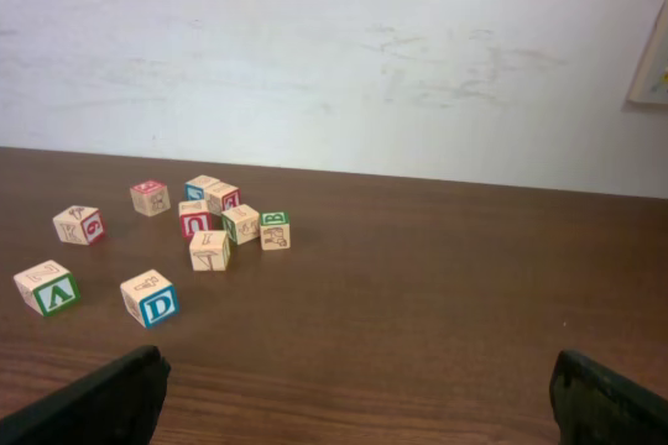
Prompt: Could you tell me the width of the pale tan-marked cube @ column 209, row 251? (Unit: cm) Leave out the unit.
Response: 3.6

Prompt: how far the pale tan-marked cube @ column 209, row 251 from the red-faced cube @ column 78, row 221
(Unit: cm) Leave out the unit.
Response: 14.8

